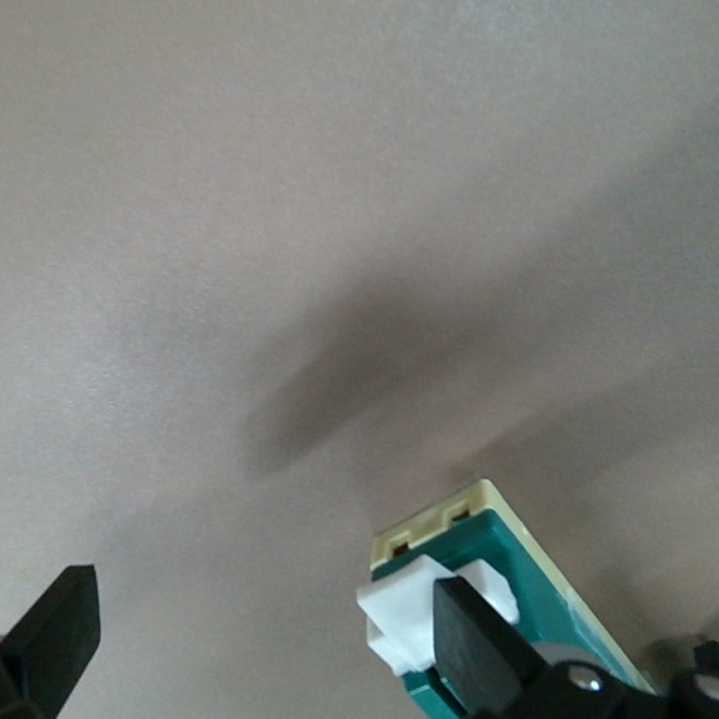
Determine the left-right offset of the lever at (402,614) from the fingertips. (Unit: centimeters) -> right: 3.5 cm
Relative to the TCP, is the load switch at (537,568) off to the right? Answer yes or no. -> yes
